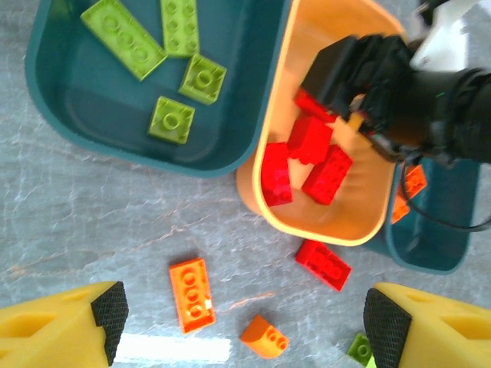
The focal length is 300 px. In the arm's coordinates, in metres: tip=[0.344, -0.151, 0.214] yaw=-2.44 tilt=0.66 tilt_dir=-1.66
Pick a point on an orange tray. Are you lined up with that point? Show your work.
Orange tray: pixel (337, 230)
Spot straight below the gripper: (139, 224)
Gap right in the image ≈ 0.196 m
Gap up in the image ≈ -0.016 m
Image right, in the arm's axes = (cos(yaw), sin(yaw)) = (cos(-2.44), sin(-2.44)) = (-0.764, -0.645)
Image up, in the arm's axes = (-sin(yaw), cos(yaw)) = (0.645, -0.764)
Move = gap right × image right + gap up × image up = 0.196 × (-0.764, -0.645) + (-0.016) × (0.645, -0.764) = (-0.160, -0.114) m
New position = tip + move = (0.344, -0.151) + (-0.160, -0.114) = (0.184, -0.265) m
Distance to move = √((-0.160)² + (-0.114)²) = 0.196 m
Lined up (within 0.02 m)? 0.196 ≥ 0.02, so no
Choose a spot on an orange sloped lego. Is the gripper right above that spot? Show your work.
Orange sloped lego: pixel (265, 337)
Spot straight below the gripper: (139, 224)
Gap right in the image ≈ 0.111 m
Gap up in the image ≈ -0.117 m
Image right, in the arm's axes = (cos(yaw), sin(yaw)) = (cos(-2.44), sin(-2.44)) = (-0.764, -0.645)
Image up, in the arm's axes = (-sin(yaw), cos(yaw)) = (0.645, -0.764)
Move = gap right × image right + gap up × image up = 0.111 × (-0.764, -0.645) + (-0.117) × (0.645, -0.764) = (-0.160, 0.018) m
New position = tip + move = (0.344, -0.151) + (-0.160, 0.018) = (0.184, -0.133) m
Distance to move = √((-0.160)² + 0.018²) = 0.161 m
Lined up (within 0.02 m)? 0.161 ≥ 0.02, so no
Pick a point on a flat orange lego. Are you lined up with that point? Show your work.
Flat orange lego: pixel (192, 295)
Spot straight below the gripper: (139, 224)
Gap right in the image ≈ 0.044 m
Gap up in the image ≈ -0.069 m
Image right, in the arm's axes = (cos(yaw), sin(yaw)) = (cos(-2.44), sin(-2.44)) = (-0.764, -0.645)
Image up, in the arm's axes = (-sin(yaw), cos(yaw)) = (0.645, -0.764)
Move = gap right × image right + gap up × image up = 0.044 × (-0.764, -0.645) + (-0.069) × (0.645, -0.764) = (-0.078, 0.024) m
New position = tip + move = (0.344, -0.151) + (-0.078, 0.024) = (0.266, -0.127) m
Distance to move = √((-0.078)² + 0.024²) = 0.082 m
Lined up (within 0.02 m)? 0.082 ≥ 0.02, so no
